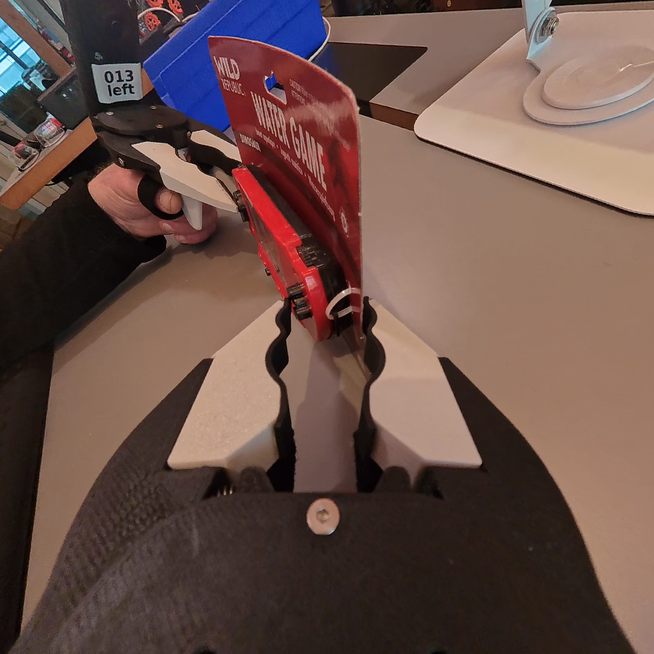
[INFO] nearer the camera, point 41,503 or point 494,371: point 494,371
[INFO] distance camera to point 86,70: 21.7 centimetres
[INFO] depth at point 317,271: 12.7 centimetres
